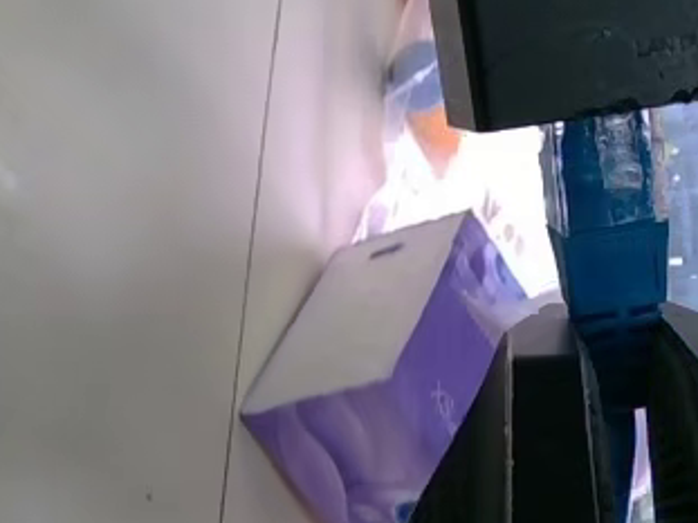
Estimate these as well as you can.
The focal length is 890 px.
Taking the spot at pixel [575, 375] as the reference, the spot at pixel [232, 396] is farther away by 0.192 m.
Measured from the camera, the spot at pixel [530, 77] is 0.075 m away.
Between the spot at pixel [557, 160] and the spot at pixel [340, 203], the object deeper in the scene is the spot at pixel [340, 203].
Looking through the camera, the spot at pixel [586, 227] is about 0.083 m away.
